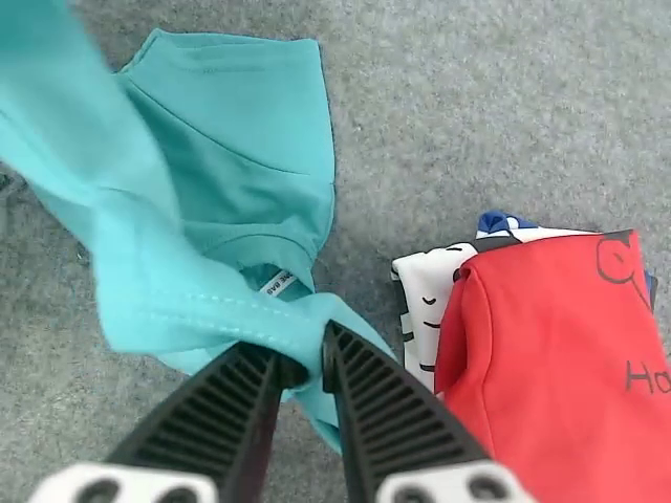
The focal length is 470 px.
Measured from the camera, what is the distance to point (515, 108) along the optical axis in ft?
1.185

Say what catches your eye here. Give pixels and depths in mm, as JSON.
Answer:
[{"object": "red shirt", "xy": [557, 357], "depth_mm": 248}, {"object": "teal shirt", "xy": [220, 178], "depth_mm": 277}]

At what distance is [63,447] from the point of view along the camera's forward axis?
10.12 inches

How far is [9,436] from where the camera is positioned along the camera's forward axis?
25.1 centimetres

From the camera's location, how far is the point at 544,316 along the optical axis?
24.8 cm

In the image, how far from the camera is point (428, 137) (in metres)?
0.338

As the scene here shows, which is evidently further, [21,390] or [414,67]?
[414,67]

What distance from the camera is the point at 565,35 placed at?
384mm

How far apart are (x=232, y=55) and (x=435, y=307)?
20.5 cm

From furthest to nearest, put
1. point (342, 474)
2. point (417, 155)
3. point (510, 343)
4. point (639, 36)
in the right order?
point (639, 36)
point (417, 155)
point (342, 474)
point (510, 343)

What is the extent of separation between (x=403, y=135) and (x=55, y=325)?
247 mm

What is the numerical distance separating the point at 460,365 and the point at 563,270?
3.16 inches

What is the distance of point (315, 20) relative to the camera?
12.98 inches

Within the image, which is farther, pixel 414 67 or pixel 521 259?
pixel 414 67

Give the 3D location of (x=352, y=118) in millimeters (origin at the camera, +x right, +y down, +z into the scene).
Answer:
(5, -92, 326)

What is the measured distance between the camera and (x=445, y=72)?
35.0 cm

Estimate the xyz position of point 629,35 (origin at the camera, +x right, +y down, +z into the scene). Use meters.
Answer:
(0.241, -0.185, 0.402)

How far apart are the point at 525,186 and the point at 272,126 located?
0.191 metres
